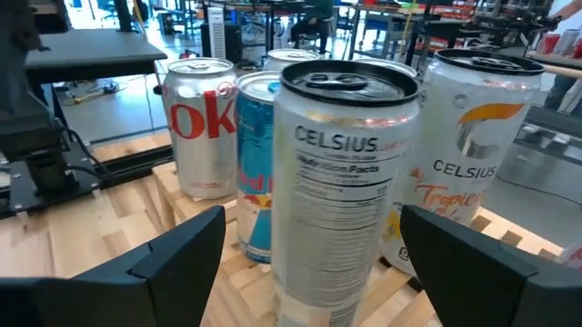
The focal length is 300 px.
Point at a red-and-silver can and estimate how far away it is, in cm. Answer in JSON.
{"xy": [202, 128], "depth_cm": 24.6}
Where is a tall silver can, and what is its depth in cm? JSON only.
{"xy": [346, 183], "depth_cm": 11.1}
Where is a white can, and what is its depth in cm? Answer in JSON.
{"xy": [473, 154], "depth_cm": 16.4}
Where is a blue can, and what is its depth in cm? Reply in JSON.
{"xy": [259, 168], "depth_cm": 18.1}
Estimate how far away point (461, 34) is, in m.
2.542
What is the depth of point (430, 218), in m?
0.090
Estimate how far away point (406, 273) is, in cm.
22.7
